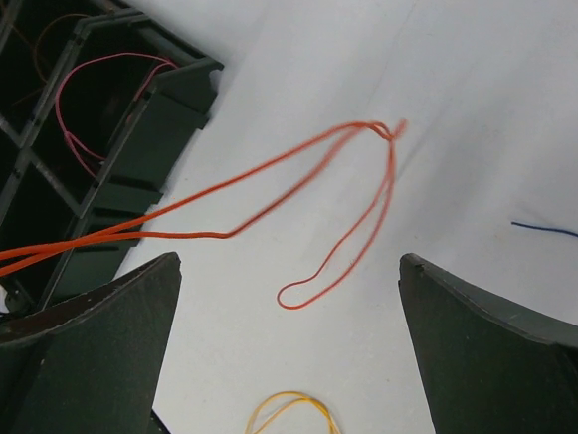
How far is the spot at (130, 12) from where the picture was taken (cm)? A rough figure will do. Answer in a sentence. The spot at (130, 12) appears at a camera distance of 39 centimeters.
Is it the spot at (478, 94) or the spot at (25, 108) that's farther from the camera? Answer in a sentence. When the spot at (478, 94) and the spot at (25, 108) are compared by camera distance, the farther is the spot at (25, 108).
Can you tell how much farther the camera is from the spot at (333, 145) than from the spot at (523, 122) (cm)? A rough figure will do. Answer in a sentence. Taking the spot at (523, 122) as the reference, the spot at (333, 145) is farther away by 6 centimeters.
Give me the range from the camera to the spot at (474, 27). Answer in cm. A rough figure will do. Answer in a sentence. The spot at (474, 27) is at a depth of 28 centimeters.
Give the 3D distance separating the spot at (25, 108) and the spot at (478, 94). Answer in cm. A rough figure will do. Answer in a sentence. distance from the spot at (25, 108) to the spot at (478, 94) is roughly 49 centimeters
